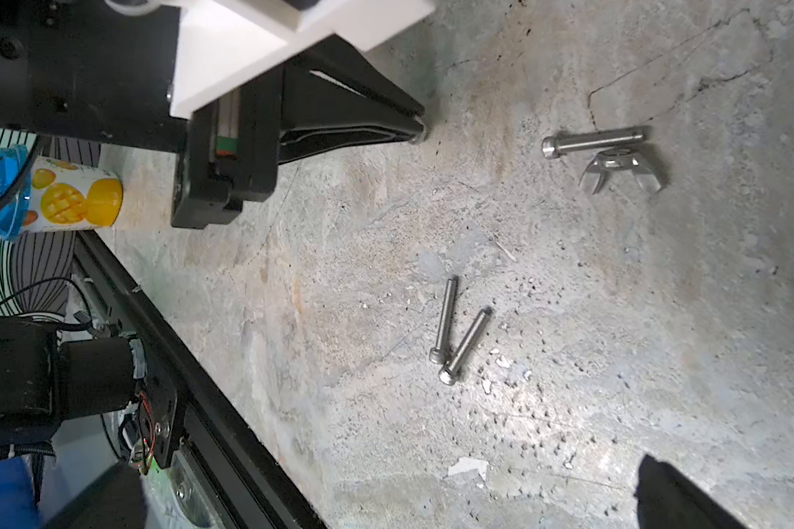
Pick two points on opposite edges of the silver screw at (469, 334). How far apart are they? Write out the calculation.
Real size ≈ 3.6 cm
Edges: (444, 382), (485, 306)
Apparent size = sqrt((485 - 444)^2 + (382 - 306)^2) = 86 px
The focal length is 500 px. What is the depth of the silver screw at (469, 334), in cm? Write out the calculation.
Depth = focal length * real size / apparent size = 500 * 3.6 / 86 = 20.9 cm
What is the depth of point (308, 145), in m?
0.205
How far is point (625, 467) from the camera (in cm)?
16.9
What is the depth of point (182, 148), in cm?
18.0
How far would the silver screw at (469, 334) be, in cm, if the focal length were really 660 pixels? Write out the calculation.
Depth = focal length * real size / apparent size = 660 * 3.6 / 86 = 27.6 cm
